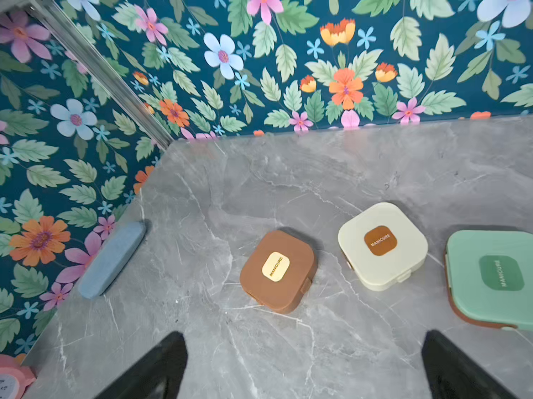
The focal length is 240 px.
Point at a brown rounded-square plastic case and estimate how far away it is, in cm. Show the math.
Location: (278, 270)
Edges: (251, 254), (308, 288)
Size in pixels = √((308 - 251)² + (288 - 254)²) = 66 px
True size ≈ 10.9 cm
Distance from the camera = focal length · true size / size in pixels = 240 · 10.9 / 66 = 39.6 cm
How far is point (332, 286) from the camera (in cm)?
36.5
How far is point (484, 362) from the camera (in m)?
0.266
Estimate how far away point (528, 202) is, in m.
0.339
